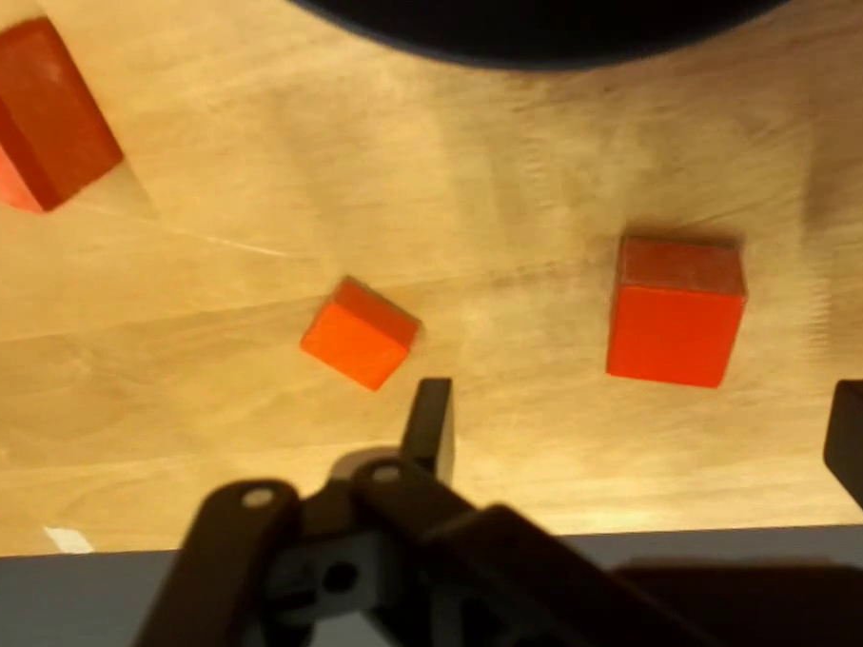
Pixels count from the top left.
Input: Moving from the small orange block at (361, 334) to the red block at (682, 293), does the horizontal pixel coordinate increase?
Output: yes
Input: If the robot grabbed the small orange block at (361, 334) when it meant to grab the red block at (682, 293), did it err to the right or left?
Output: left
